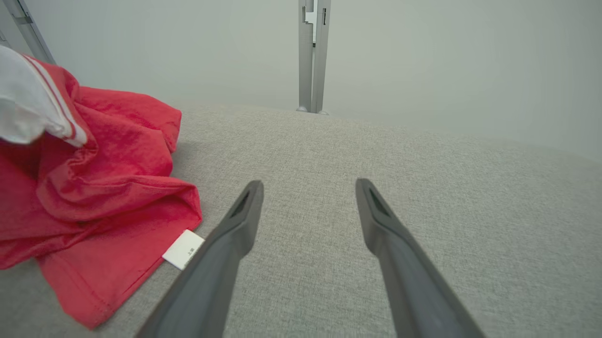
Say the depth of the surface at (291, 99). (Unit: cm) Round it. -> 71 cm
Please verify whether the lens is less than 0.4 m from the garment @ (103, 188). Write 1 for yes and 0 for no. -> 1
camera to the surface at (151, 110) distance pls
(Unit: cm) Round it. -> 23 cm
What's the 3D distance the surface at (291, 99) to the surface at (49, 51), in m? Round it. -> 0.94 m
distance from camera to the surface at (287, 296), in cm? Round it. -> 16 cm
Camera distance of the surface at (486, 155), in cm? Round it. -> 30 cm
